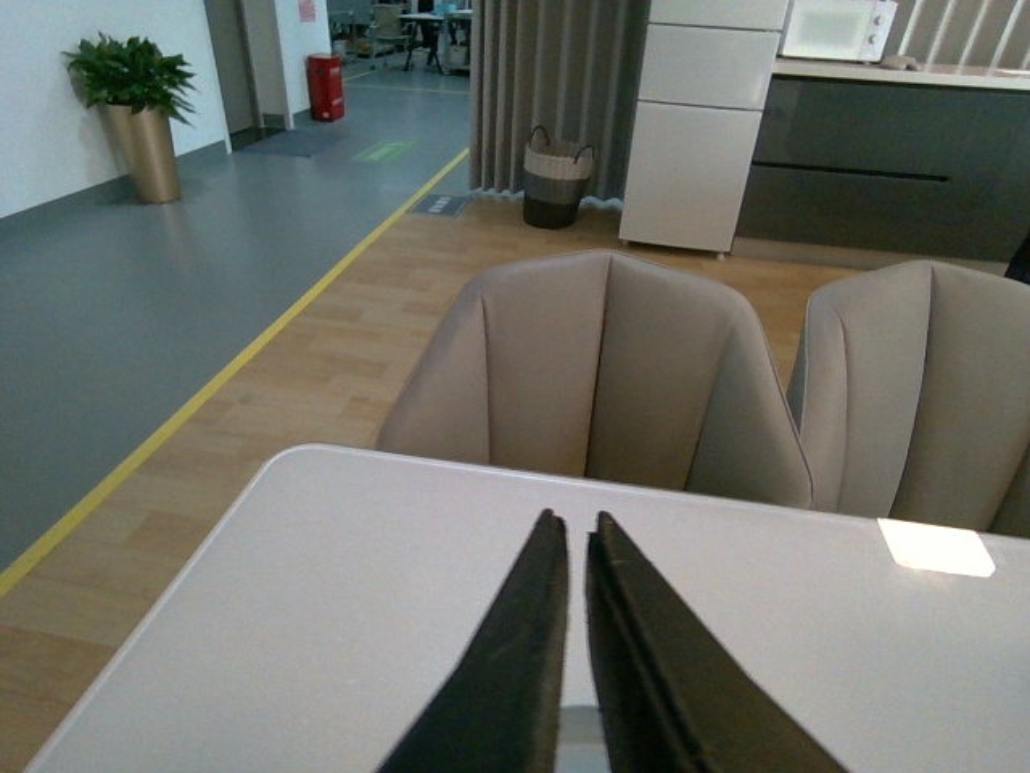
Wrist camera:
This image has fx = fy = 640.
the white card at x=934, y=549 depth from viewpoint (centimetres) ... 62
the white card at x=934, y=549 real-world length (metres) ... 0.10
